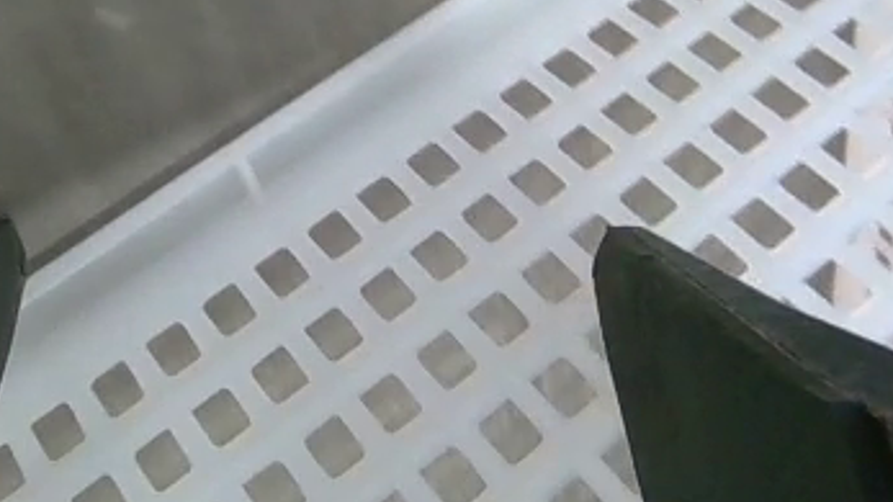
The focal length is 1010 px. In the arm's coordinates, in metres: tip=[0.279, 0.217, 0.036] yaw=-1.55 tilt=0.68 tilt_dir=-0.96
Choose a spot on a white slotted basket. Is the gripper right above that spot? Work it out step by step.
White slotted basket: at (307, 480)
Spot straight below the gripper: (221, 172)
Offset right in the picture ≈ -0.012 m (measured in the arm's xy plane; from this camera angle, the point appears right of the landing spot)
Offset up in the picture ≈ -0.026 m
Picture right, in the arm's axes = (cos(yaw), sin(yaw)) = (cos(-1.55), sin(-1.55)) = (0.021, -1.000)
Picture up, in the arm's axes = (-sin(yaw), cos(yaw)) = (1.000, 0.021)
Move = offset right × picture right + offset up × picture up = -0.012 × (0.021, -1.000) + (-0.026) × (1.000, 0.021) = (-0.026, 0.011) m
Target = tip + move = (0.279, 0.217) + (-0.026, 0.011) = (0.253, 0.228) m
Distance to move = √((-0.026)² + 0.011²) = 0.028 m
Lined up (within 0.02 m)? 0.028 ≥ 0.02, so no
